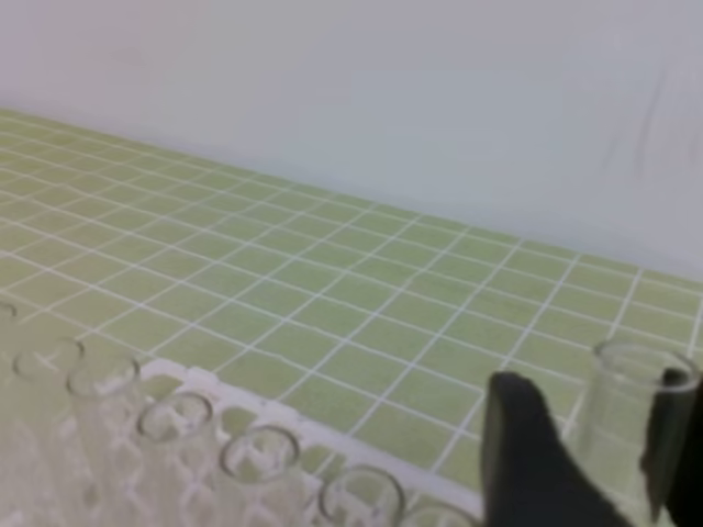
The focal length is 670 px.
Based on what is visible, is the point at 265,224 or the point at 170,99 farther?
the point at 170,99

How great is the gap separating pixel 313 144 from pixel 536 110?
0.222 m

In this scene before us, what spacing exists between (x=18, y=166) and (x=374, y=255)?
1.313 ft

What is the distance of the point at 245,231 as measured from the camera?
22.66 inches

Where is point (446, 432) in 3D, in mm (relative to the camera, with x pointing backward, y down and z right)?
(-358, 80, 57)

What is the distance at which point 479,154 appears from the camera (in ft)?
1.923

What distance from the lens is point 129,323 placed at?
44.0 cm

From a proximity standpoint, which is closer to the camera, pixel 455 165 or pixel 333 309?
pixel 333 309

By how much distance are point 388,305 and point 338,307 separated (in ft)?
0.117

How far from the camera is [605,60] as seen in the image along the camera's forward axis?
0.505 meters

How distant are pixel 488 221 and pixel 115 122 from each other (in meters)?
0.461

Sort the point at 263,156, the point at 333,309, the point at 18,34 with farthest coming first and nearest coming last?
the point at 18,34, the point at 263,156, the point at 333,309

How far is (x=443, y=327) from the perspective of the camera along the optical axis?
1.495 ft

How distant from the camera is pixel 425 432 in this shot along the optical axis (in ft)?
1.171

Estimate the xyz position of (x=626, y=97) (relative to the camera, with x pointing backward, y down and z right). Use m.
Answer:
(-0.508, -0.140, 0.216)

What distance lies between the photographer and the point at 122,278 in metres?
0.493

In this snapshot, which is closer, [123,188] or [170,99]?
[123,188]

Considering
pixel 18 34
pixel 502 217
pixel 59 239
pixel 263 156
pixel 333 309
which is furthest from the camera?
pixel 18 34

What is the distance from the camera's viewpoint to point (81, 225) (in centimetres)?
57.3

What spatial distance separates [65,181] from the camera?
662 mm

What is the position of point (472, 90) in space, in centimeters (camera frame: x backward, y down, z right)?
(-56.5, -16.2, 11.2)

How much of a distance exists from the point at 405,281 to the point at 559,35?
0.221 metres

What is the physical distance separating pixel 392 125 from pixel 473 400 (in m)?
0.314
